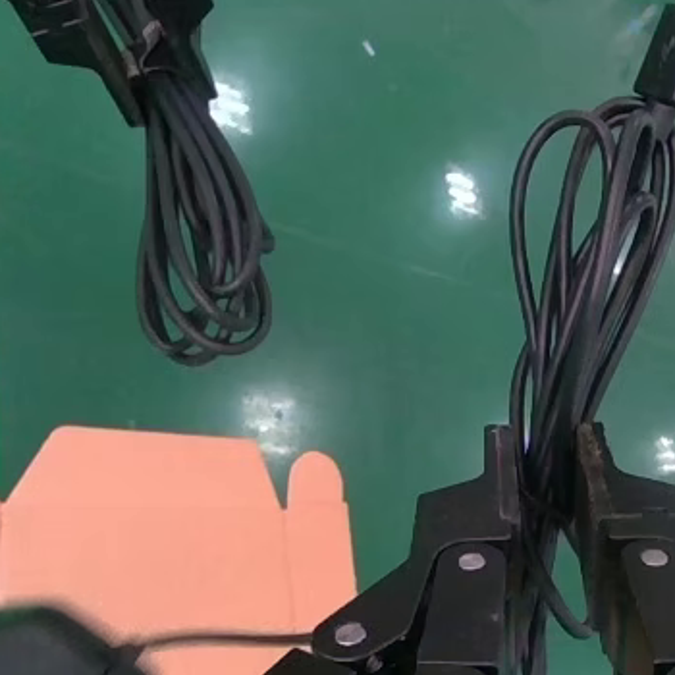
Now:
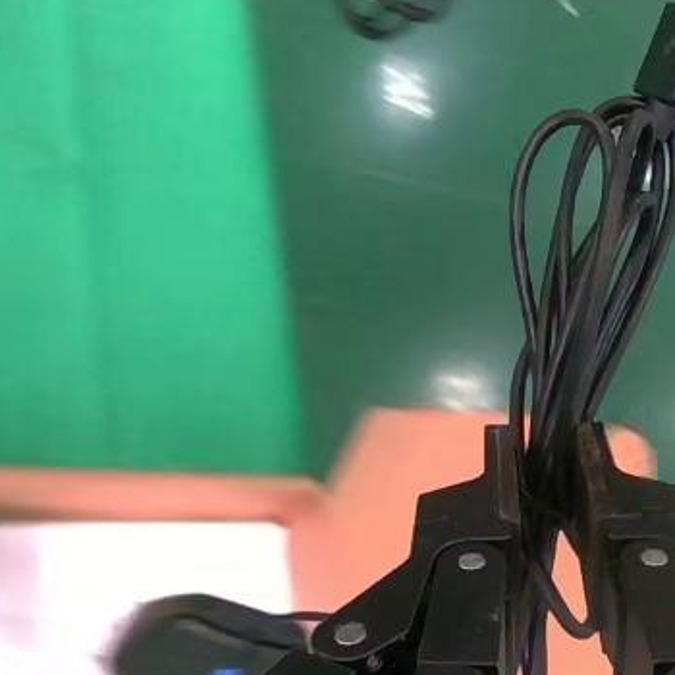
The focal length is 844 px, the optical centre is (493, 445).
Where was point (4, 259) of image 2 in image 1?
out of view
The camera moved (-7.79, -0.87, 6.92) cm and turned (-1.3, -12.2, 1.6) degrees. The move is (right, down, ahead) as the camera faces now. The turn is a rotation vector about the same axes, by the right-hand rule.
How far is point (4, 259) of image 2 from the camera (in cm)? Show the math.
In image 1: out of view, so can't triangulate
Depth by eye ≈ 44.1 cm
